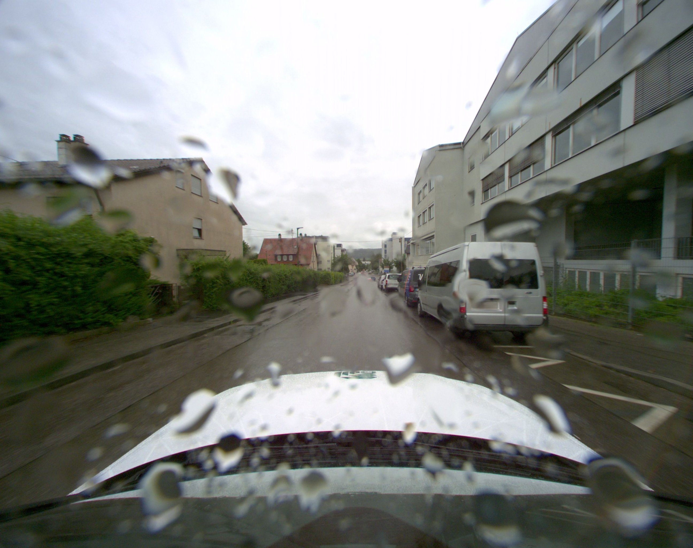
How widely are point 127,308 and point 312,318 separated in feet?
17.4

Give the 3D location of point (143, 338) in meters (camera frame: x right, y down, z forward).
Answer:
(-4.88, 1.53, 6.09)

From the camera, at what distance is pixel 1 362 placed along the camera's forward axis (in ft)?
14.5

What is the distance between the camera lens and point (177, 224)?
14.6 metres

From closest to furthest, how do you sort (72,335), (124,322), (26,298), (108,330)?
(26,298) → (72,335) → (108,330) → (124,322)

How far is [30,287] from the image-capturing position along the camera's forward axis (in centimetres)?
486

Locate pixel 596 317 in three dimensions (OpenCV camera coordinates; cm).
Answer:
(706, 128, 747)

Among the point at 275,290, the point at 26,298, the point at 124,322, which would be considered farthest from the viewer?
the point at 275,290

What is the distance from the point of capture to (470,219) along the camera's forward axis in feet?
81.9

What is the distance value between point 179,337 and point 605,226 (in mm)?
23322

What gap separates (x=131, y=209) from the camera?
11.7 meters

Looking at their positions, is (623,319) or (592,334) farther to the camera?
(623,319)

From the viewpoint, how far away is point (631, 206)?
53.2 ft

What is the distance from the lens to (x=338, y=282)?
56.9 meters

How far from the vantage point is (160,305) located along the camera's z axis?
9.19m

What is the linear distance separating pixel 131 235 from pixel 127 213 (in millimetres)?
5865

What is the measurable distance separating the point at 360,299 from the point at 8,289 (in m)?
14.8

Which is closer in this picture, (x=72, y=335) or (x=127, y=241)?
(x=72, y=335)

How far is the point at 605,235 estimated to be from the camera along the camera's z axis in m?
16.6

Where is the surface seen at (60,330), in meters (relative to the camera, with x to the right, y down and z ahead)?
(-6.31, 1.25, 5.63)

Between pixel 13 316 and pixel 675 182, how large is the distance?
755 inches

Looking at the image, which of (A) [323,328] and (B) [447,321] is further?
(A) [323,328]

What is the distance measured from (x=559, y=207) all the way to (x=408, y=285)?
13010 mm
